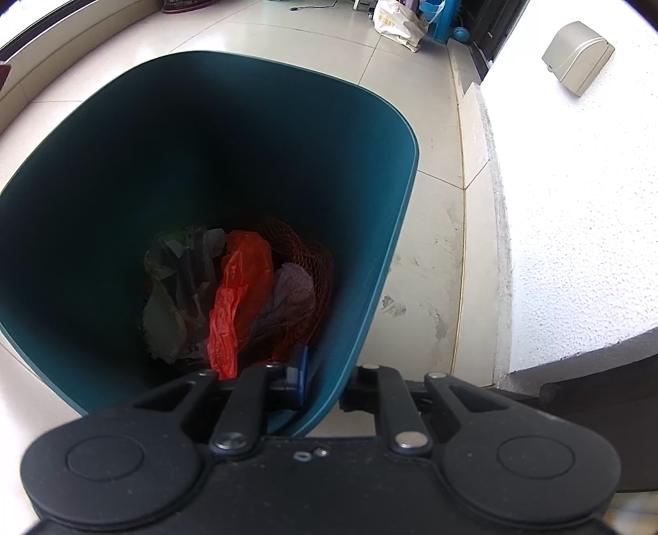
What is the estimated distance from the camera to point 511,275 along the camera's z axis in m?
0.39

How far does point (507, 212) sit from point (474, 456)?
0.49 meters

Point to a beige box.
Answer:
(578, 57)

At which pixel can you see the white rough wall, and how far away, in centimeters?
(576, 205), 27.7 centimeters

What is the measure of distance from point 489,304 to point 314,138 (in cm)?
34.1

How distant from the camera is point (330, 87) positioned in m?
0.16

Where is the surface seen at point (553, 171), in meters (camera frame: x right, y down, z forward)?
(0.327, -0.159, 0.324)

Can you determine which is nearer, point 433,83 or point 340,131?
point 340,131

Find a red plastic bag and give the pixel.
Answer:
(238, 296)

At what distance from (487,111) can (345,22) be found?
30.19 inches

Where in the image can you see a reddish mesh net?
(309,263)

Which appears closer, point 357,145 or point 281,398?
point 281,398

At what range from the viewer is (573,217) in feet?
0.93

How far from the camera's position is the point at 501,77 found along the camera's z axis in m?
0.50

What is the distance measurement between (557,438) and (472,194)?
1.892 ft

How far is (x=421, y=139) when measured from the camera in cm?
60.4

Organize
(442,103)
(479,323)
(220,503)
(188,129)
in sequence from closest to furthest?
(220,503) < (188,129) < (479,323) < (442,103)

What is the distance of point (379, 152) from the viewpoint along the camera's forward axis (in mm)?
171

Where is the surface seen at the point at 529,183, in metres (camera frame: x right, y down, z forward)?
(0.322, -0.156, 0.385)

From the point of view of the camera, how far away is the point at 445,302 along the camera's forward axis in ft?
1.49

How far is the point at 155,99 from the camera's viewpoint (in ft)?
0.52
